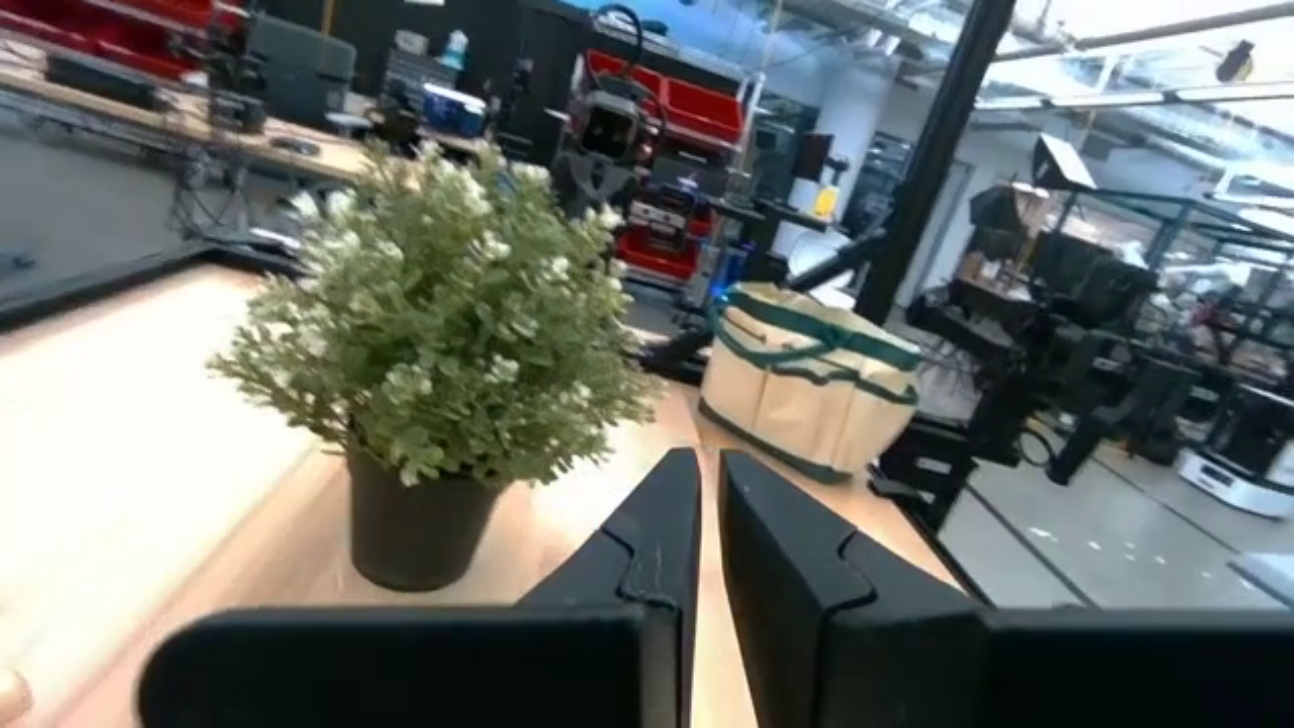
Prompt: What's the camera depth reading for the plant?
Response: Approx. 9.5 in

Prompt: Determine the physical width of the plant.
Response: Approx. 6.1 in

